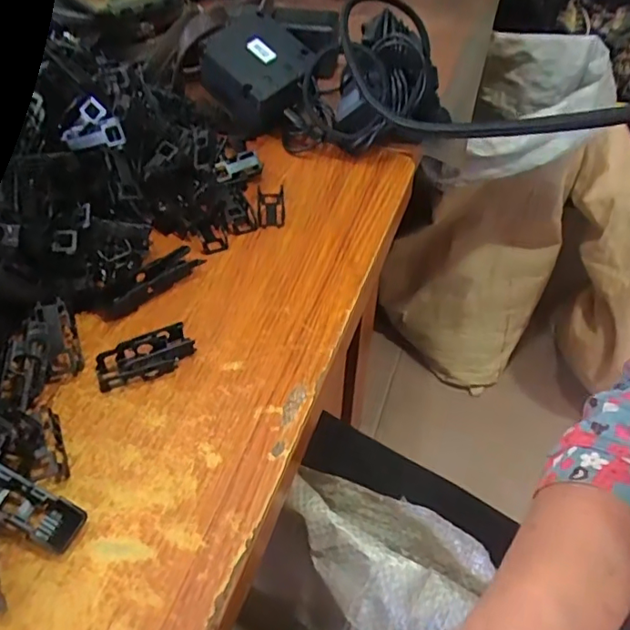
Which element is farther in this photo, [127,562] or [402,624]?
[402,624]

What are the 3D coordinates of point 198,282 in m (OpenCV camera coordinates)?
(-0.074, -0.021, 0.349)

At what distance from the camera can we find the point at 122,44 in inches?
21.00

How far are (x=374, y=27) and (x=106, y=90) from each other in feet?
0.746

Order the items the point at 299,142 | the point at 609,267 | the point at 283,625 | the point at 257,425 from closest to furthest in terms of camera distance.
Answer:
1. the point at 257,425
2. the point at 283,625
3. the point at 299,142
4. the point at 609,267

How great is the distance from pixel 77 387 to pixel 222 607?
0.139m

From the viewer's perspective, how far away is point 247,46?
0.464 meters

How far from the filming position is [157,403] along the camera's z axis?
0.935 feet

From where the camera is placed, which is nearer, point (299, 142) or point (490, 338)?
point (299, 142)

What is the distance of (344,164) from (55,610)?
0.356 metres

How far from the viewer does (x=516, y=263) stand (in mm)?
984

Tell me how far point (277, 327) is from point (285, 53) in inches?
10.85

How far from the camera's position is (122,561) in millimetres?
230

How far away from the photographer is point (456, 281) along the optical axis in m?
0.984

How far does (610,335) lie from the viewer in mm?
860

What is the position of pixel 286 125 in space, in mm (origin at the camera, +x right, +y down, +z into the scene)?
(-24, -162, 468)

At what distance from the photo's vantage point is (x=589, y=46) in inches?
37.47

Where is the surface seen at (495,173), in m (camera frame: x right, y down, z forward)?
(0.250, -0.196, 0.761)

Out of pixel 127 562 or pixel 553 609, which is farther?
pixel 127 562

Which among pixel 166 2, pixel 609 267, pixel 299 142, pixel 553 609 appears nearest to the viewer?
pixel 553 609

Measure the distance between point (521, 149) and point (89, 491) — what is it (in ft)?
2.212

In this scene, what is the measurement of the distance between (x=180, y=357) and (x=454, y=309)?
778 mm

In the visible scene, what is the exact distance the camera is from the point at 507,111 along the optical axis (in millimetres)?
1071
